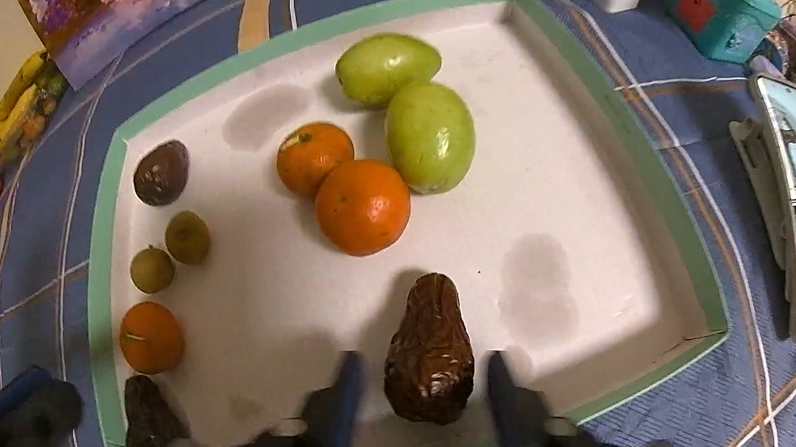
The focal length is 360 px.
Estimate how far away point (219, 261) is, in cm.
16.2
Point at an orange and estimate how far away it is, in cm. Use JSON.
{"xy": [362, 201], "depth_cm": 12.8}
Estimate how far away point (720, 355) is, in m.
0.127
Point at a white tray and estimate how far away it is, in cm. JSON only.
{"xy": [569, 246], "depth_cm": 15.0}
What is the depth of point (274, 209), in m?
0.167
